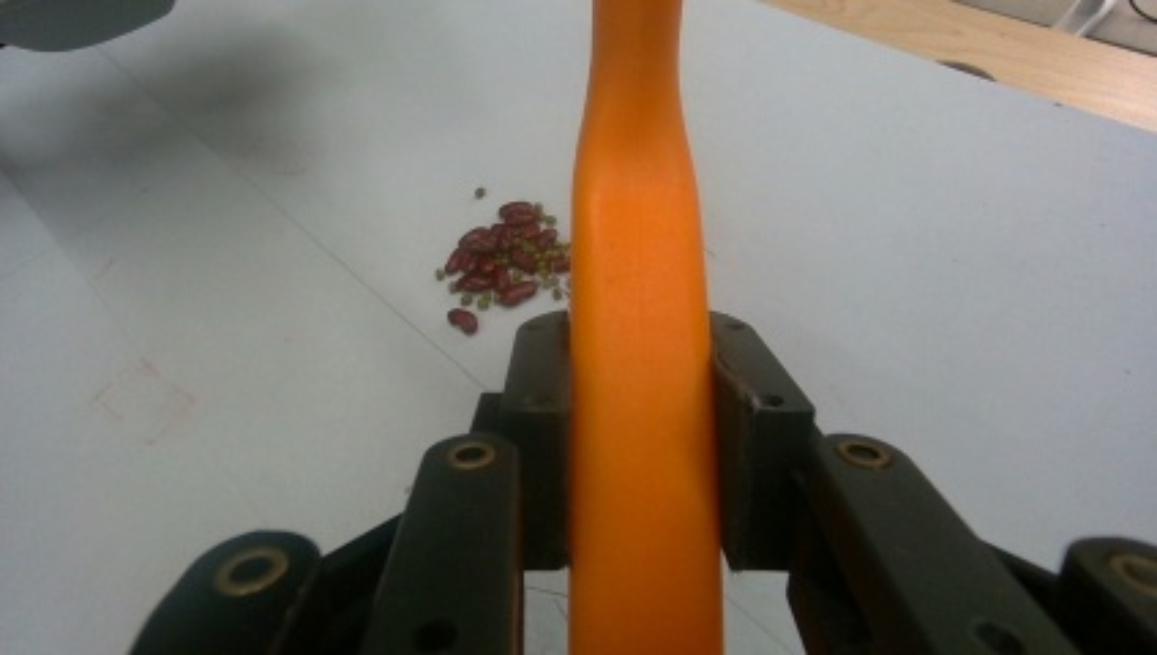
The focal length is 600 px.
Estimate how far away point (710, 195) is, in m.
0.286
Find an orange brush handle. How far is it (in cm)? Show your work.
Position in the image: (645, 506)
Endpoints: (574, 327), (708, 327)
Apparent size = 708 - 574 = 134 px
True size ≈ 2.0 cm
Depth = focal length · true size / apparent size = 600 · 2.0 / 134 = 9.0 cm
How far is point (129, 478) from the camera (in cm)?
23.3
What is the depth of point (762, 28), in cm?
35.8
